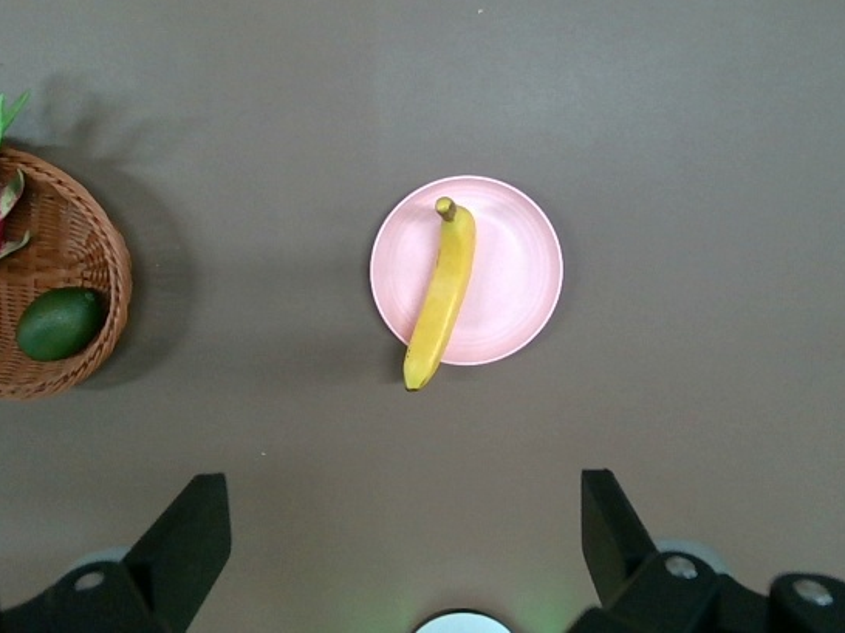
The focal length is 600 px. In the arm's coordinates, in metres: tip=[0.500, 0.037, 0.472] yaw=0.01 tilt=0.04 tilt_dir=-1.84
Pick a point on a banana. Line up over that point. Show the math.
Banana: pixel (452, 270)
Going straight down, the gripper lands at: (434, 252)
Offset right in the image ≈ 0.018 m
Offset up in the image ≈ -0.012 m
Image right, in the arm's axes = (cos(yaw), sin(yaw)) = (cos(0.01), sin(0.01)) = (1.000, 0.010)
Image up, in the arm's axes = (-sin(yaw), cos(yaw)) = (-0.010, 1.000)
Move = offset right × image right + offset up × image up = 0.018 × (1.000, 0.010) + (-0.012) × (-0.010, 1.000) = (0.018, -0.012) m
Target = tip + move = (0.500, 0.037) + (0.018, -0.012) = (0.518, 0.025) m
Length of the move = √(0.018² + (-0.012)²) = 0.022 m
Lined up to begin with (within 0.02 m)? 0.022 ≥ 0.02, so no
